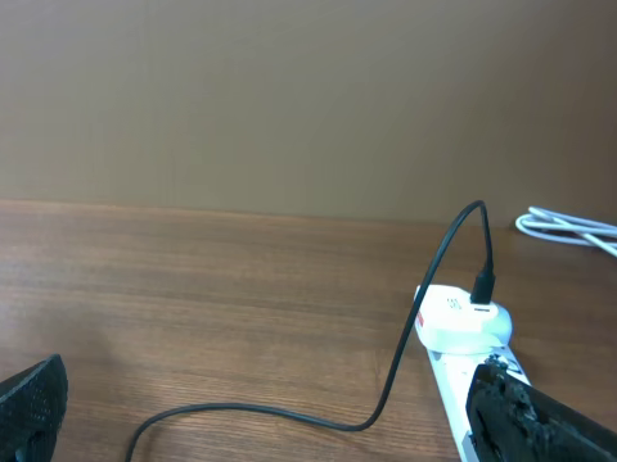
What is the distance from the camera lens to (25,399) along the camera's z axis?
0.074m

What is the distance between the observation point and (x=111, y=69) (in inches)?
21.55

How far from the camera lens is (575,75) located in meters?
0.563

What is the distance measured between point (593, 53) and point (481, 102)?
0.449ft

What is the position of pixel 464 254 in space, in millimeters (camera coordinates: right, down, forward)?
(202, 31, 566)

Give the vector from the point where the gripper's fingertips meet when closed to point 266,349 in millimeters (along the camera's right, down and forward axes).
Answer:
(-28, 71, 276)

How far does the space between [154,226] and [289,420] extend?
370mm

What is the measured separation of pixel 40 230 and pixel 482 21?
2.093 feet

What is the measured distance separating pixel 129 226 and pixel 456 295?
17.18 inches

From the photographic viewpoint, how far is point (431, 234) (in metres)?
0.617

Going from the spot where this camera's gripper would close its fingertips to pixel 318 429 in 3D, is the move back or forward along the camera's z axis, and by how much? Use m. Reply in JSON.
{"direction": "forward", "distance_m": 0.206}

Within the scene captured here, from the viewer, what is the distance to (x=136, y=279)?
453 millimetres

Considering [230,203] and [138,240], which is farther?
[230,203]

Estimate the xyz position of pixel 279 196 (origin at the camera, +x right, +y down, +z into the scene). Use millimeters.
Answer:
(-45, -52, 633)

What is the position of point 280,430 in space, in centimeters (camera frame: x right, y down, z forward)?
(-2.0, 14.3, 29.6)

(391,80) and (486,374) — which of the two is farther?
(391,80)

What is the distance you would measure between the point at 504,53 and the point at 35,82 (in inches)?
24.94

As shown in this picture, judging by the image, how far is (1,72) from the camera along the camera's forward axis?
0.545 m

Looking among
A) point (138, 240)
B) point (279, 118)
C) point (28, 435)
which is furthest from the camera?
point (279, 118)

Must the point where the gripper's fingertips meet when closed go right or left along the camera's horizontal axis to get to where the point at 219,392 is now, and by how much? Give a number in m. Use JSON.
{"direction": "left", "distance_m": 0.061}

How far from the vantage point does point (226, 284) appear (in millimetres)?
459

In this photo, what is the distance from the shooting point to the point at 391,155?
1.994 feet

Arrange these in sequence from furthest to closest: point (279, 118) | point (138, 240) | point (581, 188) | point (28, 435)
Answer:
point (581, 188)
point (279, 118)
point (138, 240)
point (28, 435)

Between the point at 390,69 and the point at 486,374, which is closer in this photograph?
the point at 486,374

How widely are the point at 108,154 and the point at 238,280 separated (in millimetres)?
309

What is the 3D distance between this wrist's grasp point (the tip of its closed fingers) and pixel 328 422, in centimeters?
23.7

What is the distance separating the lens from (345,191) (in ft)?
2.071
